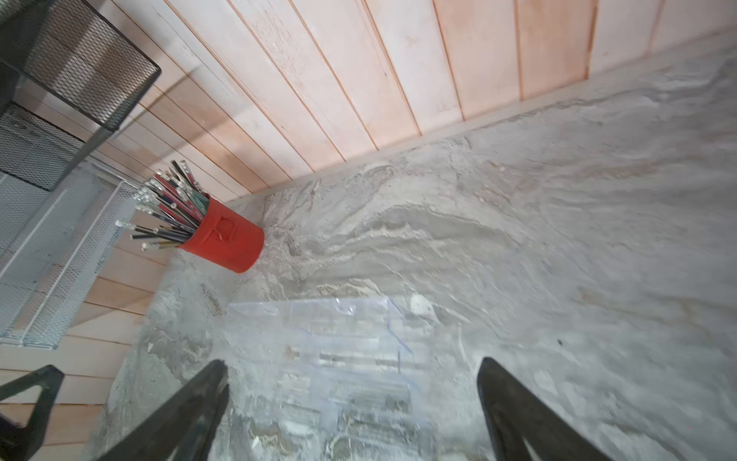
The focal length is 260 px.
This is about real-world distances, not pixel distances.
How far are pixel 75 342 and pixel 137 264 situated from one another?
0.586ft

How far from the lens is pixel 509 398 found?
7.7 centimetres

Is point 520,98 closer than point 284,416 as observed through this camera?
No

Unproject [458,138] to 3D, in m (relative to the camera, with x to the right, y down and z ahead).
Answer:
(0.144, -0.114, 0.355)

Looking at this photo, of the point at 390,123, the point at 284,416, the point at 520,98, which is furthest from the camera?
the point at 390,123

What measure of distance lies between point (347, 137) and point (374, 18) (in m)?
0.177

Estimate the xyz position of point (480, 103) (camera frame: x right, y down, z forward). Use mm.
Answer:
(179, -164, 363)

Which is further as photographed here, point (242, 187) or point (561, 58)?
point (242, 187)

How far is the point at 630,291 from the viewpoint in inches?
7.86

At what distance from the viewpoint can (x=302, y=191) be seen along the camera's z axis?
0.503 meters

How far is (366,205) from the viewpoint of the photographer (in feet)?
1.290

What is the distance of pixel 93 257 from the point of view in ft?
1.744

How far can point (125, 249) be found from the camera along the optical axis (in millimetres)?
628

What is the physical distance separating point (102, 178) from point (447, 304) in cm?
72.2

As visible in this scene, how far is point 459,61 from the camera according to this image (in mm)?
325

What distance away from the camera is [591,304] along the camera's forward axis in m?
0.208

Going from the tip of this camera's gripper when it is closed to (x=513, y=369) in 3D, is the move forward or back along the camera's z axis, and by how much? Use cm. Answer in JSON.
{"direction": "forward", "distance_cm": 12.2}

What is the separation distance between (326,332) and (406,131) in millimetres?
317

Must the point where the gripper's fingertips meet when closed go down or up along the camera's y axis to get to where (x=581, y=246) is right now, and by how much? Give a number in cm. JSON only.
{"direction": "up", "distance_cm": 3.5}

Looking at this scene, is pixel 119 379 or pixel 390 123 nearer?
pixel 390 123

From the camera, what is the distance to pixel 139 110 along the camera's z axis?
1.537 feet

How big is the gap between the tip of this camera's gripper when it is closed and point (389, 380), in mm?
198

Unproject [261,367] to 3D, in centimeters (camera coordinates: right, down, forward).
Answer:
(-13.1, 18.4, 36.4)

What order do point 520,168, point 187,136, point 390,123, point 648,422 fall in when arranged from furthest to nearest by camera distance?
1. point 187,136
2. point 390,123
3. point 520,168
4. point 648,422

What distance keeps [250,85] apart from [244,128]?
3.30 inches

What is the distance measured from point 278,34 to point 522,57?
30.9cm

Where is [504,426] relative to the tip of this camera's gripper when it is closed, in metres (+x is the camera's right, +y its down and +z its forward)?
(0.048, 0.008, -0.013)
